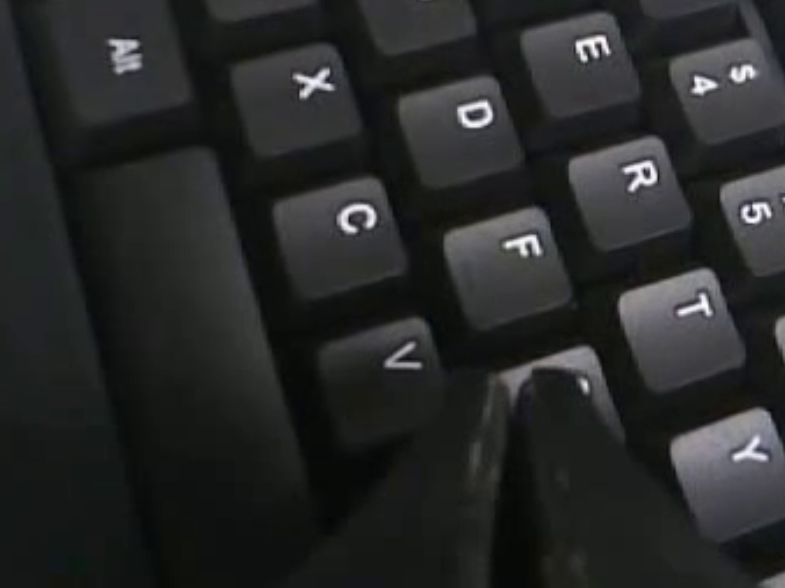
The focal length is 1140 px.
Input: What side-to-side motion aligns the claw with the keyboard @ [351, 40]?
Output: 2.0 centimeters left
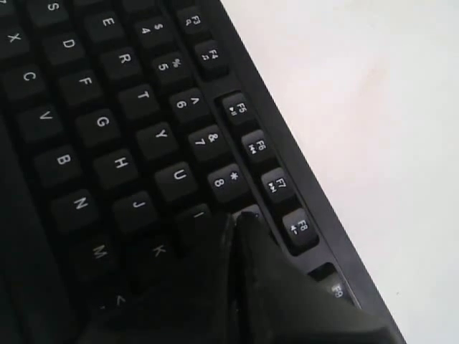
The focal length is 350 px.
Input: What side-to-side motion aligns the claw with the keyboard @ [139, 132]?
A. 3.8 centimeters right
B. 3.8 centimeters left
Output: B. 3.8 centimeters left
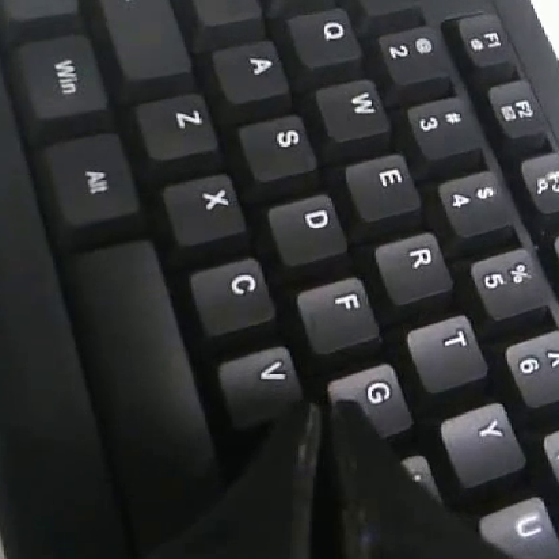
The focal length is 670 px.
Input: What side-to-side motion aligns the claw with the keyboard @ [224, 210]?
Output: 1.9 centimeters left
